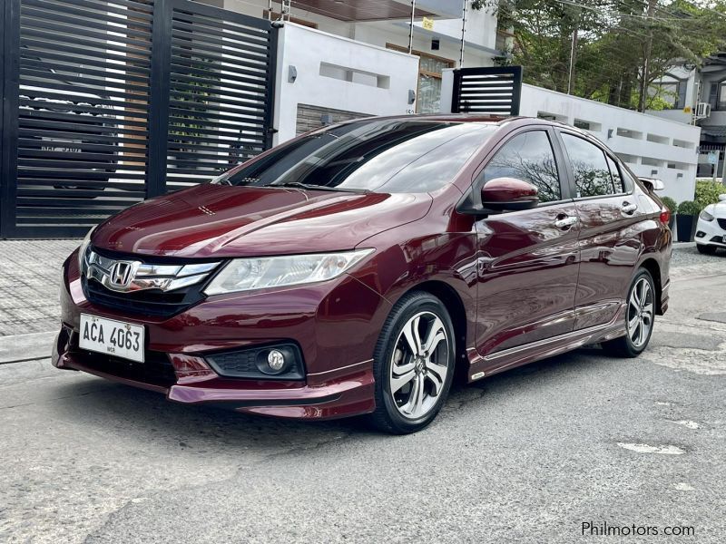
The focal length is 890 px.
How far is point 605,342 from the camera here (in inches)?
256

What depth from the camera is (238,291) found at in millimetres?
3738

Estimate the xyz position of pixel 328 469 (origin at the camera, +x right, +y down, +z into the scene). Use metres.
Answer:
(-0.14, 0.84, 3.78)

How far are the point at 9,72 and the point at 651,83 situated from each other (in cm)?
2349

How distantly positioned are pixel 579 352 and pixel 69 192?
18.3 feet

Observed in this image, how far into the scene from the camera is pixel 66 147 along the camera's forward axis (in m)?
9.27

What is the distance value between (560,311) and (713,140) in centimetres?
4932

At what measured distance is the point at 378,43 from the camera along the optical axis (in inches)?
818

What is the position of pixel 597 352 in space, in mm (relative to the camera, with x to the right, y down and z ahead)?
(1785, 611, 6770)

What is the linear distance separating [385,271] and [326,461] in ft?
2.88

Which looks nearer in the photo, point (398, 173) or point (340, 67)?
point (398, 173)

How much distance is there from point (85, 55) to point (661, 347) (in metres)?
6.65

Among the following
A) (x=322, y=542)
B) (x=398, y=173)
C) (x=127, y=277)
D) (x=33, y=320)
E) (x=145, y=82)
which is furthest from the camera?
(x=145, y=82)

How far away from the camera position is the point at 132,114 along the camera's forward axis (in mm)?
10000

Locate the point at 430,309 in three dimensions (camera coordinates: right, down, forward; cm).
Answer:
(33, 18, 433)

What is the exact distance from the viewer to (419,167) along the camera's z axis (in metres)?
4.79

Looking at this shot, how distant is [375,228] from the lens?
4.08m

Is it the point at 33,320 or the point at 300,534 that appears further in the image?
the point at 33,320

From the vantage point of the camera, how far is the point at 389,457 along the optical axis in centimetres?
398

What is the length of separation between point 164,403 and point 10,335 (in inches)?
72.7

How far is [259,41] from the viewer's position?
11625 mm

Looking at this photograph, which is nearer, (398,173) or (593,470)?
(593,470)

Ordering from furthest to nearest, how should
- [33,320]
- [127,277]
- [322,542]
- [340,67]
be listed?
[340,67], [33,320], [127,277], [322,542]
